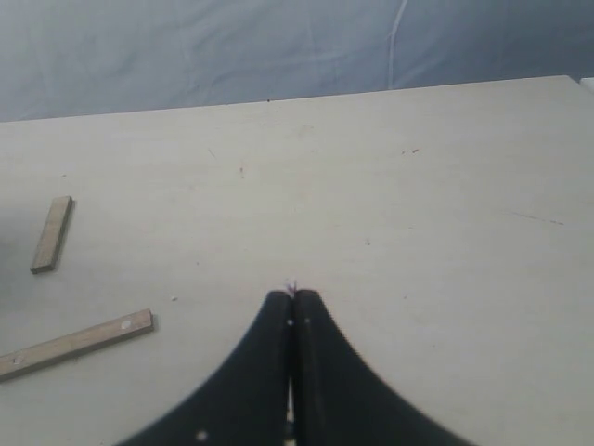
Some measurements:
[request] Relative to where the hand is now, is the wooden stick at (x=38, y=357) left or right?
[reply] left
[request] What's the vertical misalignment between the gripper heading and the wooden stick at (x=38, y=357), seen in the wrist cam? Give it in cm.
[reply] down by 14.3
[request] How far forward until the jaws are level with the wooden stick at (x=38, y=357)? Give it in cm.
[reply] 16.9
